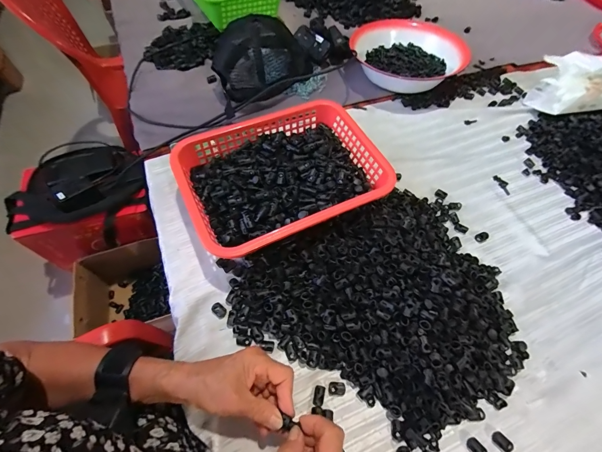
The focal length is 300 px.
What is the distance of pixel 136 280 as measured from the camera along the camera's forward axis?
895 mm

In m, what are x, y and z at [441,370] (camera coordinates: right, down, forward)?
(0.170, 0.175, 0.358)

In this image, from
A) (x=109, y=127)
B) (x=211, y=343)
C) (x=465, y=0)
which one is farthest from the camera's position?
(x=109, y=127)

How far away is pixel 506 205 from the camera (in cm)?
53.0

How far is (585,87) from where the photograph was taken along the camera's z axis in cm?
57.7

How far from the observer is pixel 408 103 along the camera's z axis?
0.647 meters

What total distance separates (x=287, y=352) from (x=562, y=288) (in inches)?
16.75

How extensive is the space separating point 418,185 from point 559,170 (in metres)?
0.288

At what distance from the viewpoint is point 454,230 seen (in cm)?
49.5

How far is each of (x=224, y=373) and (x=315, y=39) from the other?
0.680 m

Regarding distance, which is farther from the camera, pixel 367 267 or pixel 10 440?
pixel 367 267

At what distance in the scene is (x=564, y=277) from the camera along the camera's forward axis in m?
0.458

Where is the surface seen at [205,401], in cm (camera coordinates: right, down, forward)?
(-9.1, 16.7, 28.1)

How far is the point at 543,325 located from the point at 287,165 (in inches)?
17.34

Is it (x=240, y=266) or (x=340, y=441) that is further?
(x=240, y=266)

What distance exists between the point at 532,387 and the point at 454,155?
403 millimetres

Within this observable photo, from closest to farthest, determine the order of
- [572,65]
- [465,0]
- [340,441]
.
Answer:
[340,441], [572,65], [465,0]

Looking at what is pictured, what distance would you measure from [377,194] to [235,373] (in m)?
0.295

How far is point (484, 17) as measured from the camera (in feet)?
2.873

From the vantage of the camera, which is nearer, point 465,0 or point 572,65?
point 572,65

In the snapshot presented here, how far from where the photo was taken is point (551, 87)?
615 millimetres

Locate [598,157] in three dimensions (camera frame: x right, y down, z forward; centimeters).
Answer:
(55.3, -12.8, 55.1)

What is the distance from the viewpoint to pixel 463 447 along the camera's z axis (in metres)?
0.349
